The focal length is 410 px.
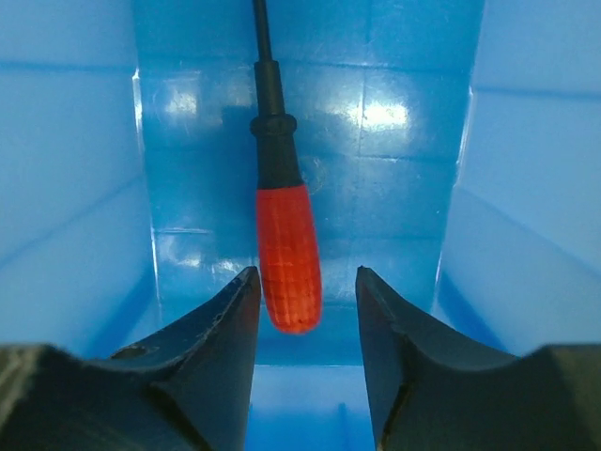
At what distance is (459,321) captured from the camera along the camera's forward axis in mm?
164

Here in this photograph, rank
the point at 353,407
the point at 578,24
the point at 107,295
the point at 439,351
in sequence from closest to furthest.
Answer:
1. the point at 439,351
2. the point at 578,24
3. the point at 107,295
4. the point at 353,407

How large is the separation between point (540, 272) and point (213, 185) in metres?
0.12

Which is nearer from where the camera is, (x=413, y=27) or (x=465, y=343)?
(x=465, y=343)

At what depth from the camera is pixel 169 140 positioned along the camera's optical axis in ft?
0.54

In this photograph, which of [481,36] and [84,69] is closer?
[84,69]

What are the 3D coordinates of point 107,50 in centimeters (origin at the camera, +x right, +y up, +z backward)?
(-6.3, 5.7, -13.4)

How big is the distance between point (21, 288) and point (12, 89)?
0.149 ft

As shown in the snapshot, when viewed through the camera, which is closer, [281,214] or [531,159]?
[531,159]

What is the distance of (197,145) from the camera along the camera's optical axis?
164mm

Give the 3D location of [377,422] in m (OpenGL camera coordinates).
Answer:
(0.022, -0.058, -0.117)

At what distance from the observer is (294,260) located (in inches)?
6.00

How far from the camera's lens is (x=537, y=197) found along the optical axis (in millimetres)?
119

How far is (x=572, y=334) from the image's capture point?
10.3cm

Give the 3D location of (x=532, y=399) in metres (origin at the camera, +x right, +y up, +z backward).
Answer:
(0.024, -0.018, -0.040)

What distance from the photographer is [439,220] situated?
0.578ft

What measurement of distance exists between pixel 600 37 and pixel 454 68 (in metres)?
0.06

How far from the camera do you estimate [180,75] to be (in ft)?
0.51

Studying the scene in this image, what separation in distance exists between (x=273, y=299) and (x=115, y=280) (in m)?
0.06

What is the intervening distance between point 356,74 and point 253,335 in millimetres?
105

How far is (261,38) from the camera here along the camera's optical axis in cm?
14.8

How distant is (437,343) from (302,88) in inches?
4.43

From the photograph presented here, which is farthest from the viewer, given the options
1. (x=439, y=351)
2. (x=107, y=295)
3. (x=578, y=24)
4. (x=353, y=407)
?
(x=353, y=407)
